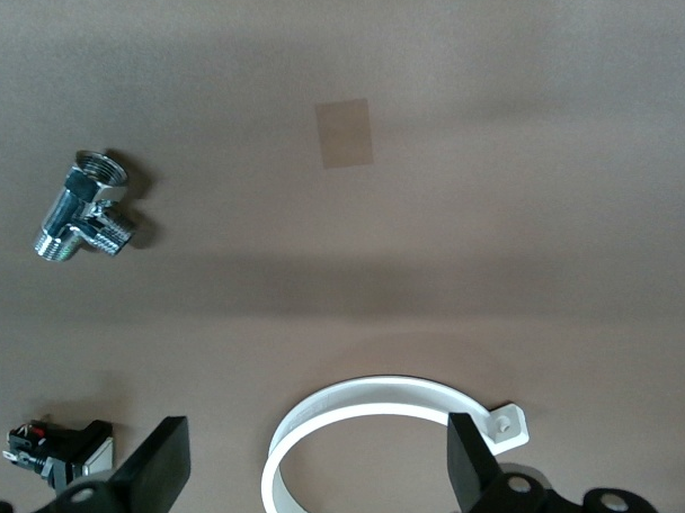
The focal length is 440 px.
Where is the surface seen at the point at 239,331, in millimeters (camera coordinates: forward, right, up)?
(250, -59, -43)

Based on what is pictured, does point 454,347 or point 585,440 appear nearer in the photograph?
point 454,347

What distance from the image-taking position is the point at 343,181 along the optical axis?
0.685 ft

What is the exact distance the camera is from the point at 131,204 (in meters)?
0.220

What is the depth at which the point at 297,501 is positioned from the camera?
31.0cm

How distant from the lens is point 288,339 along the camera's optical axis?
0.250 meters

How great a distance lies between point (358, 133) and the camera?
199 mm

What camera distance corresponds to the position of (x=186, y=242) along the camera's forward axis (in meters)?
0.227

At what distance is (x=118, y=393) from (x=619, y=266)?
0.299 meters

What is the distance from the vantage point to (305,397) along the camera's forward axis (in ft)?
0.879

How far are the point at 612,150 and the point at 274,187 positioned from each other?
0.157 m

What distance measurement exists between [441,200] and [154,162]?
13.9 cm

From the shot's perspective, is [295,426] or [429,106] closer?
[429,106]

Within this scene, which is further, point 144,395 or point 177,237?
point 144,395

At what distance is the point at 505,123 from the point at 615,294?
11.2cm

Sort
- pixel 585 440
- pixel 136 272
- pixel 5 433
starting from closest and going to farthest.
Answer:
pixel 136 272, pixel 585 440, pixel 5 433

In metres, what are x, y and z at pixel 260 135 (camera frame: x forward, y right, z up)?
(0.202, -0.038, 0.056)

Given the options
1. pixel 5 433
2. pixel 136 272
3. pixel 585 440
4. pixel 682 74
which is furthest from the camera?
pixel 5 433

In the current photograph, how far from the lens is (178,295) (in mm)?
241

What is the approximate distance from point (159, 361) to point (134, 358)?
1.5 cm

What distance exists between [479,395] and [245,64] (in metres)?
0.220

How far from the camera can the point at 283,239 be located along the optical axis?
223 millimetres

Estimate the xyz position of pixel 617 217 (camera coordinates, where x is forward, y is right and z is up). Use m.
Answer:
(0.209, 0.134, 0.019)
